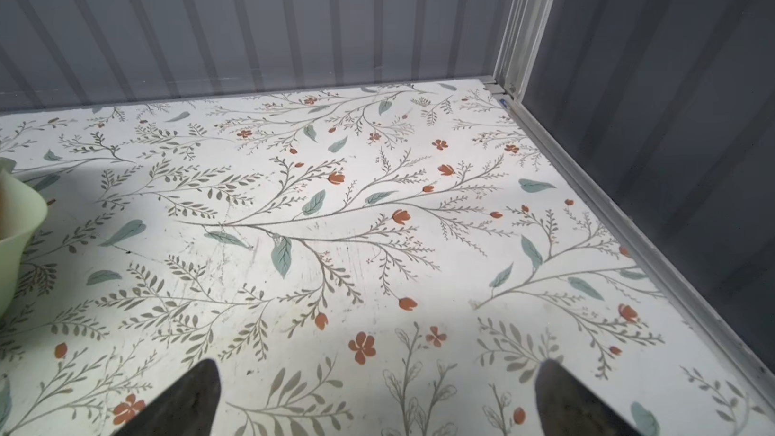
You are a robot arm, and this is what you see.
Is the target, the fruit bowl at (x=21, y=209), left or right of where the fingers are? left
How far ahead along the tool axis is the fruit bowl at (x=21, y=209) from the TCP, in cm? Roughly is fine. roughly 11 cm
